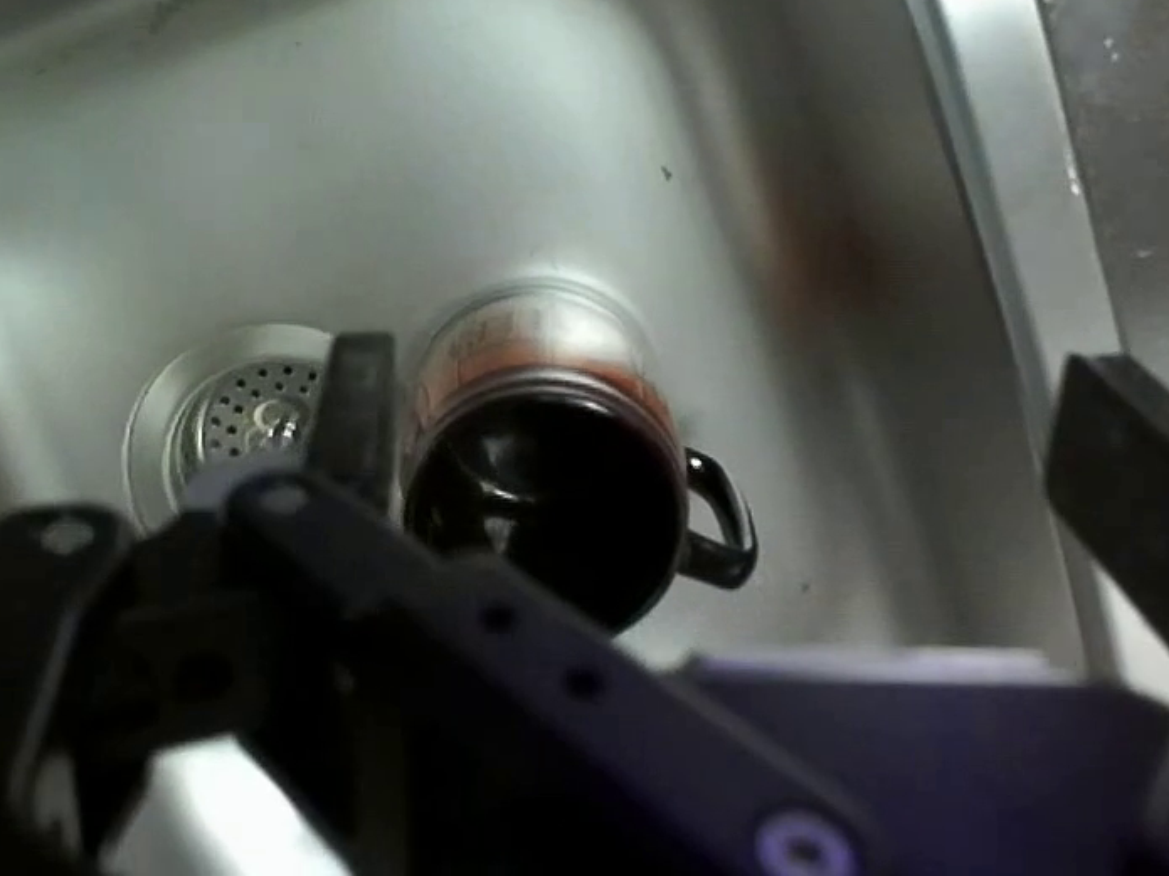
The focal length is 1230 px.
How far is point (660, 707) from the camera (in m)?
0.083
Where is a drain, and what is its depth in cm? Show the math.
Pixel: (229, 399)
Edges: (125, 468), (329, 345)
Size in pixels = √((329 − 125)² + (468 − 345)²) = 238 px
Physical size ≈ 10.0 cm
Distance = focal length × physical size ÷ size in pixels = 1230 × 10.0 ÷ 238 = 51.7 cm
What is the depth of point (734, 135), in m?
0.460
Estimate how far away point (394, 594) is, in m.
0.095
